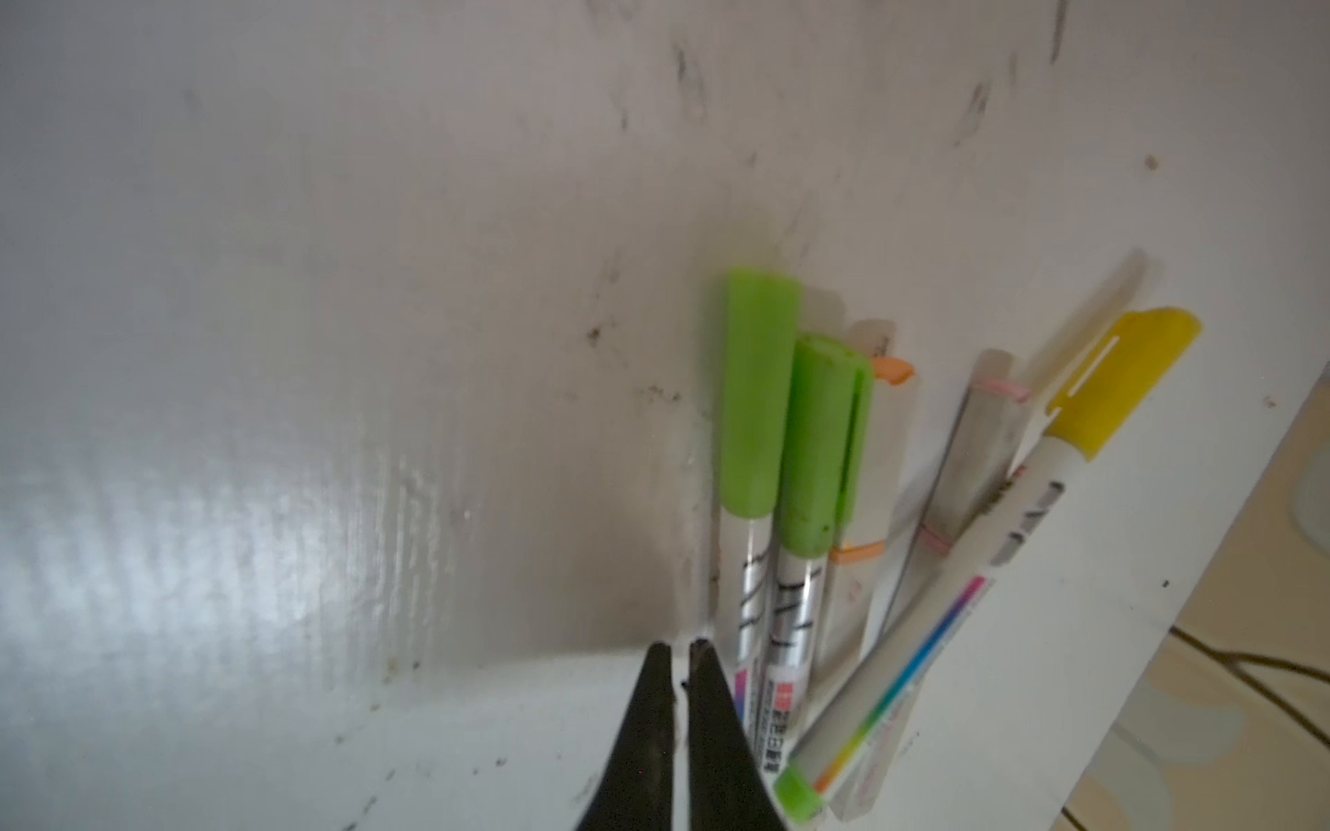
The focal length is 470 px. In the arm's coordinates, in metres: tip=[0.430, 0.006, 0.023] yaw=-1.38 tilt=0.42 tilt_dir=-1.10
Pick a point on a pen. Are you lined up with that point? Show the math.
Pen: at (833, 373)
Where the gripper would land: (662, 639)
Error right in the image ≈ 0.028 m
Error up in the image ≈ 0.057 m
Image right, in the arm's axes = (cos(yaw), sin(yaw)) = (cos(-1.38), sin(-1.38)) = (0.190, -0.982)
Image up, in the arm's axes = (-sin(yaw), cos(yaw)) = (0.982, 0.190)
Move = error right × image right + error up × image up = 0.028 × (0.190, -0.982) + 0.057 × (0.982, 0.190) = (0.061, -0.017) m
Target = tip + move = (0.430, 0.006) + (0.061, -0.017) = (0.491, -0.011) m
Length of the move = √(0.061² + (-0.017)²) = 0.063 m
Lined up (within 0.02 m)? 0.063 ≥ 0.02, so no
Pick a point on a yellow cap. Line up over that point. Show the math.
Yellow cap: at (1147, 338)
Where the gripper would land: (662, 639)
Error right in the image ≈ 0.114 m
Error up in the image ≈ 0.056 m
Image right, in the arm's axes = (cos(yaw), sin(yaw)) = (cos(-1.38), sin(-1.38)) = (0.190, -0.982)
Image up, in the arm's axes = (-sin(yaw), cos(yaw)) = (0.982, 0.190)
Move = error right × image right + error up × image up = 0.114 × (0.190, -0.982) + 0.056 × (0.982, 0.190) = (0.077, -0.101) m
Target = tip + move = (0.430, 0.006) + (0.077, -0.101) = (0.507, -0.095) m
Length of the move = √(0.077² + (-0.101)²) = 0.127 m
Lined up to begin with (within 0.02 m)? 0.127 ≥ 0.02, so no
